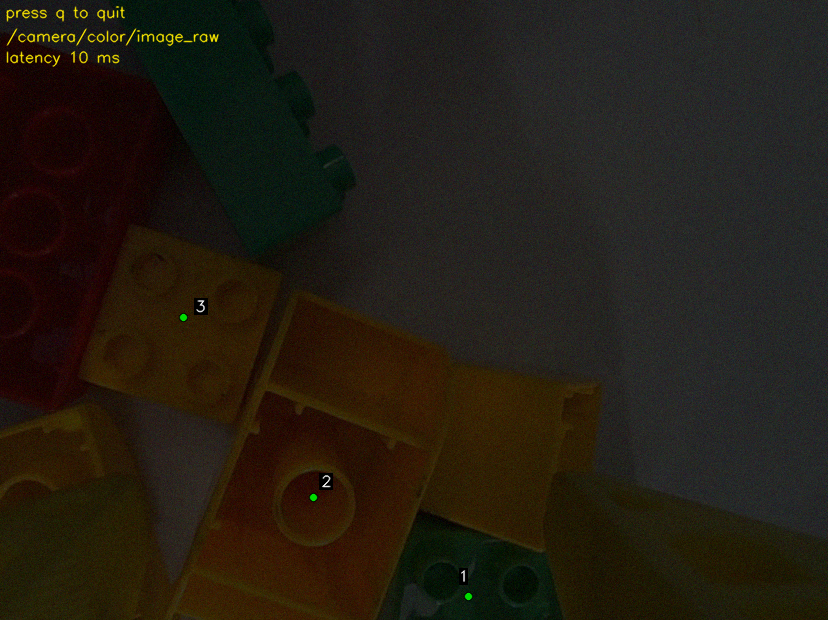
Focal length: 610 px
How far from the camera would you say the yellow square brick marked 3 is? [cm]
11.6 centimeters.
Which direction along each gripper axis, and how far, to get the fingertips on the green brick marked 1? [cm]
Right: 2.5 centimeters; down: 3.7 centimeters; forward: 1.2 centimeters.
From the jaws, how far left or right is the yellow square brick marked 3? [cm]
Left: 3.1 centimeters.
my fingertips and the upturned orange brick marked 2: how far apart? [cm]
0.9 centimeters.
